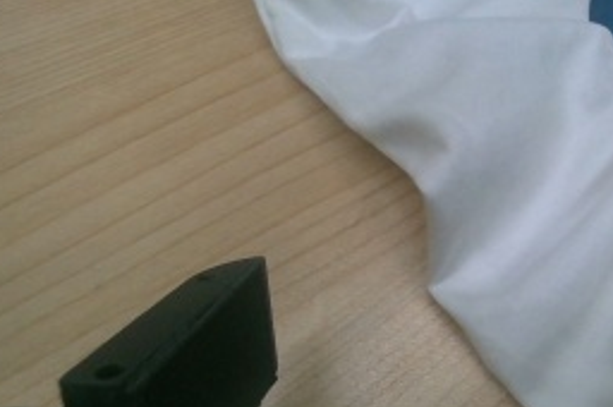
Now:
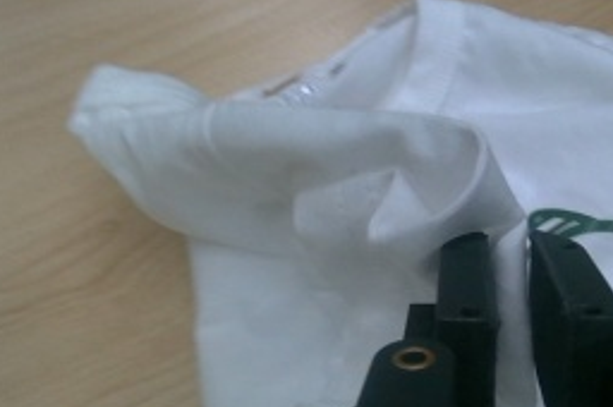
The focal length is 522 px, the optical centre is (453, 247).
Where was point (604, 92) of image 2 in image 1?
out of view
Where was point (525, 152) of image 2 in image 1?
out of view
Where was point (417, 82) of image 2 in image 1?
out of view
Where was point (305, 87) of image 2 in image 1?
out of view
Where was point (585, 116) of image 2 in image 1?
out of view
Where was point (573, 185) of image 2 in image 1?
out of view
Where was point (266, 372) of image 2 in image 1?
out of view
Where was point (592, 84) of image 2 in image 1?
out of view
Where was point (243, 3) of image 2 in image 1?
out of view
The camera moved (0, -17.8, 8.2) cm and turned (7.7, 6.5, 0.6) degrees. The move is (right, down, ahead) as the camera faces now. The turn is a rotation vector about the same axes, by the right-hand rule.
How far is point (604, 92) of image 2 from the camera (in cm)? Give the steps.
Same point in image 1: out of view, so can't triangulate
Depth by eye: about 18.3 cm
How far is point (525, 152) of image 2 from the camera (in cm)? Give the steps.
Same point in image 1: out of view, so can't triangulate
Depth by eye: about 18.0 cm
